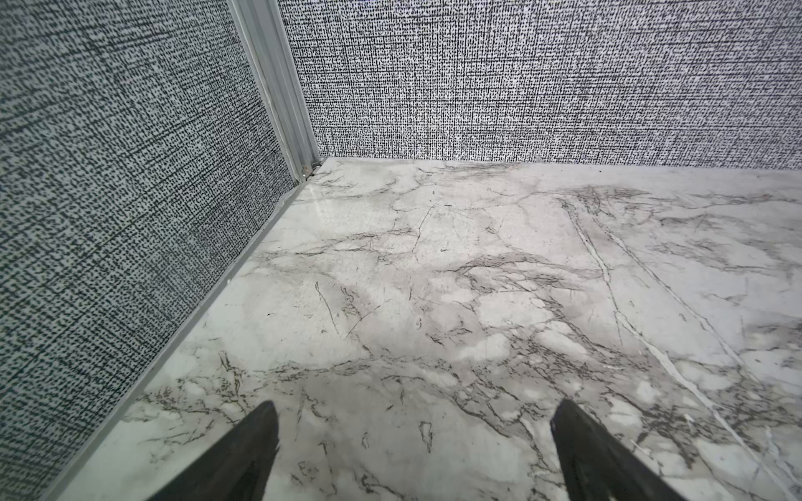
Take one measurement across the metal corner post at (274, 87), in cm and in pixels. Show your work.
Physical size: about 5.6 cm
Opposite edges: (261, 92), (298, 79)
Size in the image = sqrt((298 - 261)^2 + (92 - 79)^2) = 39 px
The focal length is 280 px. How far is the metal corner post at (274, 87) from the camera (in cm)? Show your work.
Depth = focal length * physical size / size in the image = 280 * 5.6 / 39 = 40.2 cm
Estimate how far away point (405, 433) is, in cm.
17.6
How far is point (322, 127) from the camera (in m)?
0.46
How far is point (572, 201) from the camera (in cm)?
33.0
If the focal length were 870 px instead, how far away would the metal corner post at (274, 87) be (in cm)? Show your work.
Depth = focal length * physical size / size in the image = 870 * 5.6 / 39 = 124.9 cm
